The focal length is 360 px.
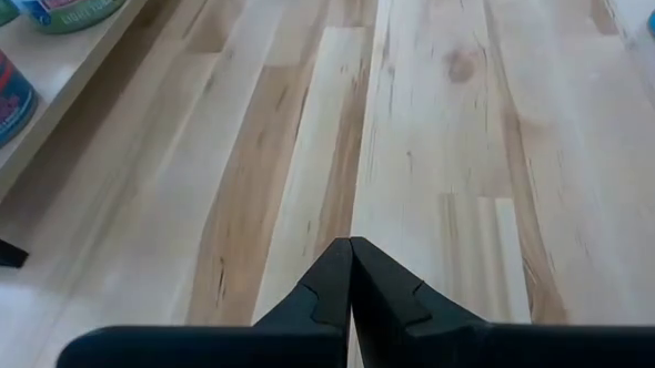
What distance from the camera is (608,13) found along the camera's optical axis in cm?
27.7

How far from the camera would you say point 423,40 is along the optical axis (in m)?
0.29

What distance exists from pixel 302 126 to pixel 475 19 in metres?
0.17

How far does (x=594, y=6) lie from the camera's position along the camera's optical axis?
0.934 feet

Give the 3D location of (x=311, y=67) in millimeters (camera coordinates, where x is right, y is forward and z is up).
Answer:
(-13, 286, 92)

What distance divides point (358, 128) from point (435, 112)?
0.05 meters

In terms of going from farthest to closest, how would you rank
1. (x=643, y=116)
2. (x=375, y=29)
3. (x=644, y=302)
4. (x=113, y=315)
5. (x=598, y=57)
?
(x=375, y=29) > (x=598, y=57) > (x=643, y=116) > (x=113, y=315) > (x=644, y=302)

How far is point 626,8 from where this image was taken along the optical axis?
27.8 centimetres

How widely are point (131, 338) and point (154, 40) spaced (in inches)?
14.58

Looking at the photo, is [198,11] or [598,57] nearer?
[598,57]

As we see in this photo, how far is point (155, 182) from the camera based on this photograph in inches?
9.37

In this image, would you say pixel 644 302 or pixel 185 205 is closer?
pixel 644 302

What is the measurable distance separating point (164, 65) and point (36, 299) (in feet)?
0.68

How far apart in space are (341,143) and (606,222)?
0.497ft

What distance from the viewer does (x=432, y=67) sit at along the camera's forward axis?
269mm

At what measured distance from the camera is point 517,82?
0.25 meters

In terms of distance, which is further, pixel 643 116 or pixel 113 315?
pixel 643 116

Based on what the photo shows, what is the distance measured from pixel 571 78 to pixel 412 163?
0.13 metres

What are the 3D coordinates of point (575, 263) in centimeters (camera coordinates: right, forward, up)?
(12.1, 17.6, -3.9)

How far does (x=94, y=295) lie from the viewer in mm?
196

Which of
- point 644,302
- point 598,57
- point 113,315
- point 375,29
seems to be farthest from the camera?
point 375,29

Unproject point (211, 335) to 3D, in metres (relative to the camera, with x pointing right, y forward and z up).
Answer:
(-0.011, 0.034, -0.015)

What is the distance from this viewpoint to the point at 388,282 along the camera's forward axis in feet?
0.24
